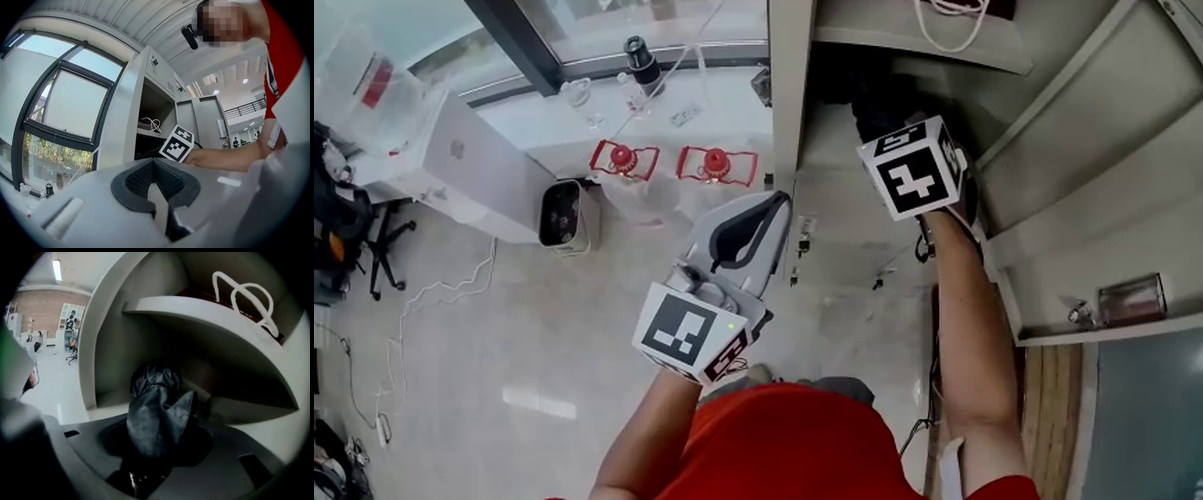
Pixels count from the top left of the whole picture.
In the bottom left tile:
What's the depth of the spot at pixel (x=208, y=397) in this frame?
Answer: 13.0 inches
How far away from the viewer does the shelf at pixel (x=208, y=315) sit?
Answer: 1.8 inches
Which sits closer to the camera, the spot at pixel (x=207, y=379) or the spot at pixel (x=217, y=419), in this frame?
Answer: the spot at pixel (x=217, y=419)
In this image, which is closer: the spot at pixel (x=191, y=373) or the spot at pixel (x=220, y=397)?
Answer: the spot at pixel (x=220, y=397)
